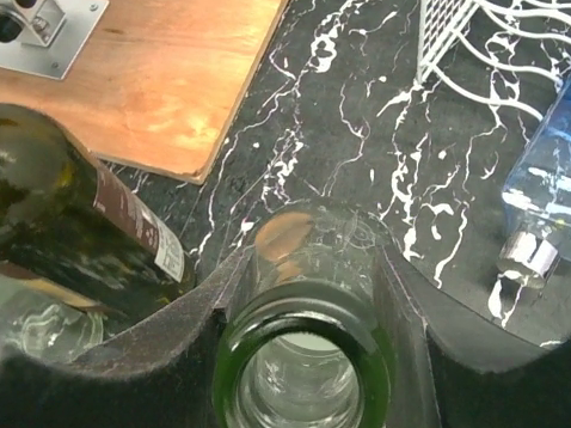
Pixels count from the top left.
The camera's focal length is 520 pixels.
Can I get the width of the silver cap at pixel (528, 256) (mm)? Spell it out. thirty-two millimetres
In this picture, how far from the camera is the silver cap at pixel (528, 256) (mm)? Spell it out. three hundred eighteen millimetres
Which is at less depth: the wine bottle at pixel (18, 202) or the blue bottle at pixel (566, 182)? the wine bottle
